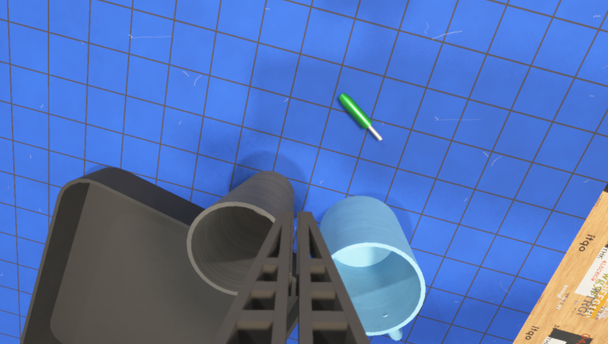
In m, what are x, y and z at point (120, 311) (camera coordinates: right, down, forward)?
(-0.222, 0.168, 0.379)

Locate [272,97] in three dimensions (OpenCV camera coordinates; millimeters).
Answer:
(-29, -70, 292)

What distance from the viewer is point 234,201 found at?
8.08 inches

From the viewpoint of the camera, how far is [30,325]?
0.355 metres

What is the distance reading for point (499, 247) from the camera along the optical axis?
0.315 meters

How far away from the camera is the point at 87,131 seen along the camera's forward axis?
12.54 inches

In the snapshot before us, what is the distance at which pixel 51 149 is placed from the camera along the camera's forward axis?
328mm

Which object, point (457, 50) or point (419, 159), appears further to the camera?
point (419, 159)

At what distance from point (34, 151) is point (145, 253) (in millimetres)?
155

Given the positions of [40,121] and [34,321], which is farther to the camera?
[34,321]

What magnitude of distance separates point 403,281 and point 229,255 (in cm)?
15.1

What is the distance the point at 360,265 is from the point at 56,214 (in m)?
0.306

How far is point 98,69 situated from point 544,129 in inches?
16.38

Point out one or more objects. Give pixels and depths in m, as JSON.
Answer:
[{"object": "mug", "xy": [373, 269], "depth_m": 0.321}, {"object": "plug", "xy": [358, 114], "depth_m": 0.279}, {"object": "tray", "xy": [124, 272], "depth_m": 0.361}, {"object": "cup", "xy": [237, 229], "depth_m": 0.284}]

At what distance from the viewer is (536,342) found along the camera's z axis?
3.803 feet

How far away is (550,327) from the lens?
113.5 centimetres

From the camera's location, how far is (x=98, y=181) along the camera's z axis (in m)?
0.290

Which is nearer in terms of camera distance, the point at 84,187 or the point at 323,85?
the point at 323,85
